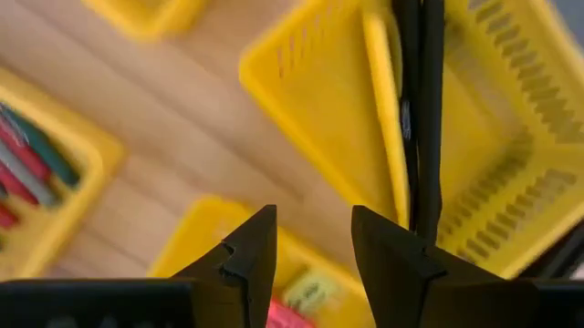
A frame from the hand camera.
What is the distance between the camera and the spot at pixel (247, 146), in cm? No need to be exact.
Its depth is about 17 cm.
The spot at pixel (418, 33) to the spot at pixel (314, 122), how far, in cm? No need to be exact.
About 7 cm apart.
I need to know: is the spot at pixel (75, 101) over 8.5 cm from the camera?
yep
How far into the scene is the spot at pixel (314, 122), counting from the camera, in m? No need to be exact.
That's 0.17 m.
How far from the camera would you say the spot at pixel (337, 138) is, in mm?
Somewhere near 175 mm.
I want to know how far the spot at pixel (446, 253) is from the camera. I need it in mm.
Close to 70 mm.
